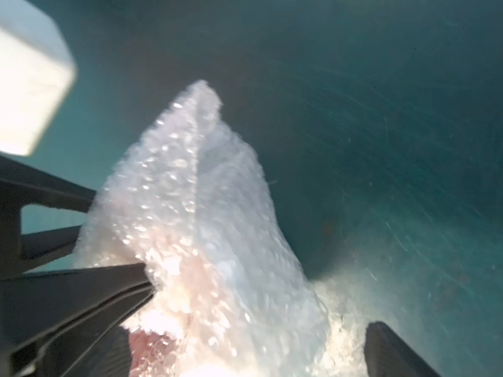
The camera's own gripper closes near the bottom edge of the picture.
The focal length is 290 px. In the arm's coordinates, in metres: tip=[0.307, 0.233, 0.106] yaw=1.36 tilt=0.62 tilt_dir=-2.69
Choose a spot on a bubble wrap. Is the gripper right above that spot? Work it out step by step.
Bubble wrap: at (228, 369)
Where the gripper would land: (299, 279)
Offset right in the image ≈ -0.014 m
Offset up in the image ≈ -0.019 m
Image right, in the arm's axes = (cos(yaw), sin(yaw)) = (cos(1.36), sin(1.36)) = (0.209, 0.978)
Image up, in the arm's axes = (-sin(yaw), cos(yaw)) = (-0.978, 0.209)
Move = offset right × image right + offset up × image up = -0.014 × (0.209, 0.978) + (-0.019) × (-0.978, 0.209) = (0.016, -0.018) m
New position = tip + move = (0.307, 0.233) + (0.016, -0.018) = (0.323, 0.215) m
Distance to move = √(0.016² + (-0.018)²) = 0.024 m
Lined up (within 0.02 m)? 0.024 ≥ 0.02, so no
